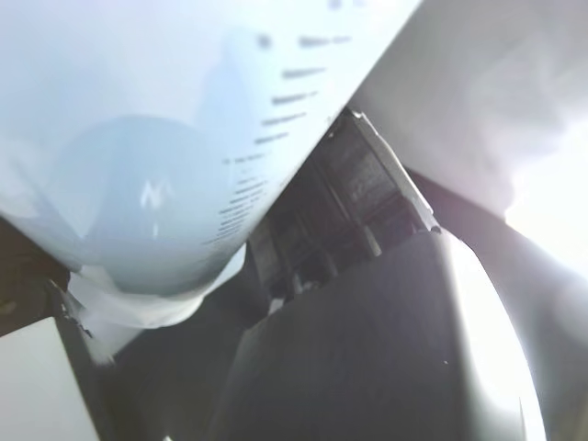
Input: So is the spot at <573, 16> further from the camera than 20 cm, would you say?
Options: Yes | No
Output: Yes
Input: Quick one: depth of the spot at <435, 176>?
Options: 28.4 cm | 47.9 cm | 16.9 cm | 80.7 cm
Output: 47.9 cm
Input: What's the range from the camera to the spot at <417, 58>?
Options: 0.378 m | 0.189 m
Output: 0.378 m
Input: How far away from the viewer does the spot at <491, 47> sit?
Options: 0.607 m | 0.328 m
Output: 0.328 m
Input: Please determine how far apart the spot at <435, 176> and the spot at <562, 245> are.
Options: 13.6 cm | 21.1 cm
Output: 21.1 cm
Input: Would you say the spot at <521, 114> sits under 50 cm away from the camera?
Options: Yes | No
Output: Yes
